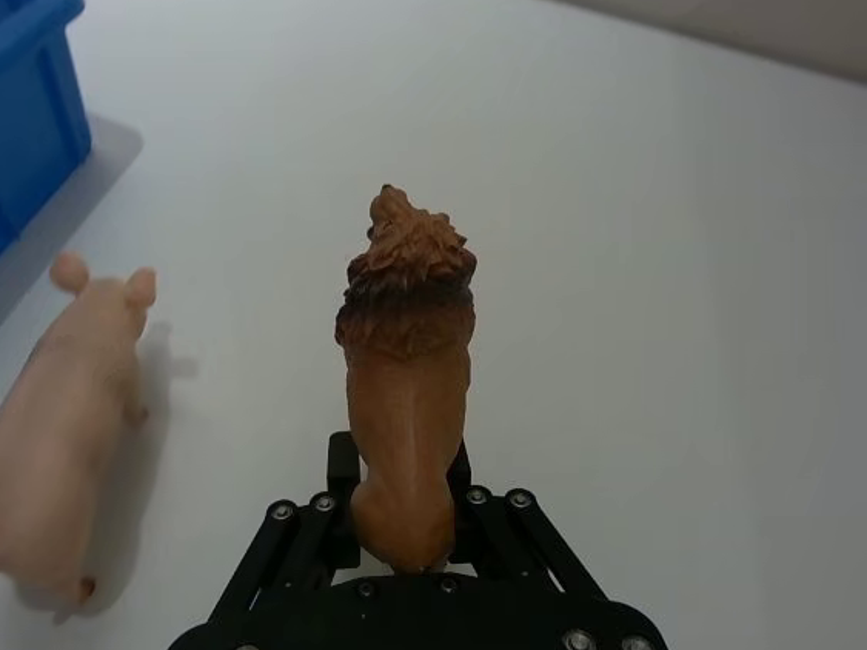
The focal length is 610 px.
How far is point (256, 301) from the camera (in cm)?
23.7
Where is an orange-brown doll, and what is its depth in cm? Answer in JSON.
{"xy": [404, 331], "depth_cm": 14.0}
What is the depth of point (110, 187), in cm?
26.0
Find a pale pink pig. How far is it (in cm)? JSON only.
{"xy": [20, 516], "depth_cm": 13.3}
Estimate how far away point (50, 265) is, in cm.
23.0
